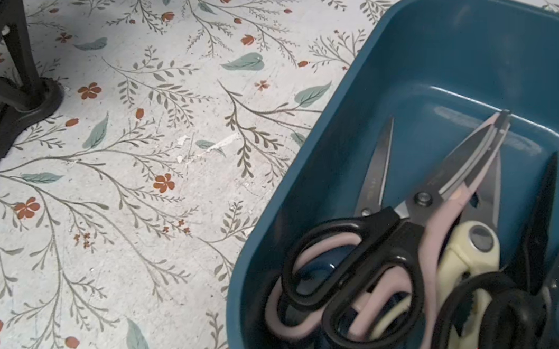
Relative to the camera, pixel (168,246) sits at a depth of 8.7 inches.
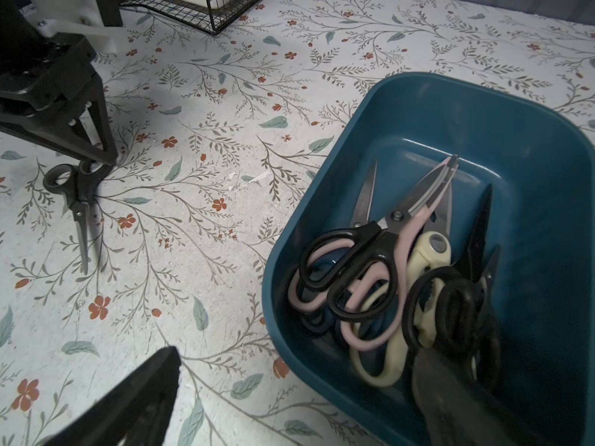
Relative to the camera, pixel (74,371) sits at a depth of 7.5 inches.
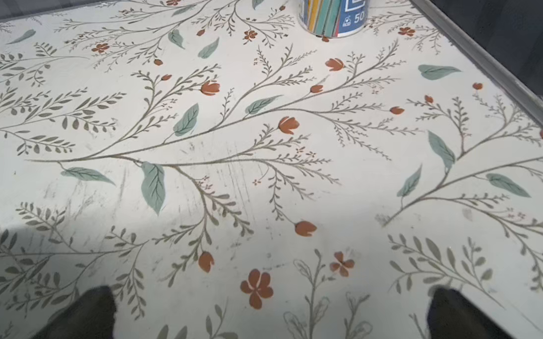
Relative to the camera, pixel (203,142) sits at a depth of 9.5 inches.
